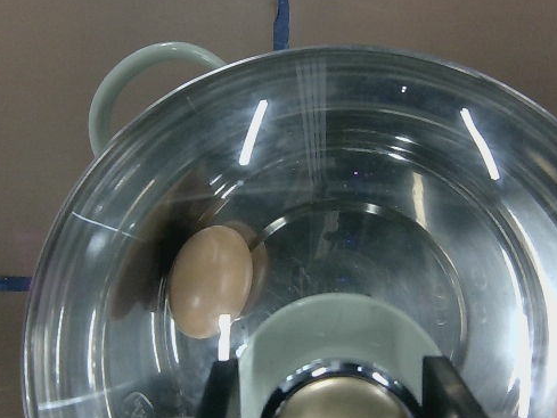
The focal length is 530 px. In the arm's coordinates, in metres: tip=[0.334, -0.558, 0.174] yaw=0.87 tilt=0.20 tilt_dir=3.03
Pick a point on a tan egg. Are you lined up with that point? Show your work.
Tan egg: pixel (211, 275)
Going straight down, the gripper lands at: (328, 389)
Offset right in the image ≈ -0.062 m
Offset up in the image ≈ 0.027 m
Image right, in the arm's axes = (cos(yaw), sin(yaw)) = (cos(0.87), sin(0.87)) = (0.645, 0.764)
Image up, in the arm's axes = (-sin(yaw), cos(yaw)) = (-0.764, 0.645)
Move = offset right × image right + offset up × image up = -0.062 × (0.645, 0.764) + 0.027 × (-0.764, 0.645) = (-0.061, -0.030) m
New position = tip + move = (0.334, -0.558) + (-0.061, -0.030) = (0.273, -0.588) m
Length of the move = √((-0.061)² + (-0.030)²) = 0.068 m
Lined up (within 0.02 m)? 0.068 ≥ 0.02, so no
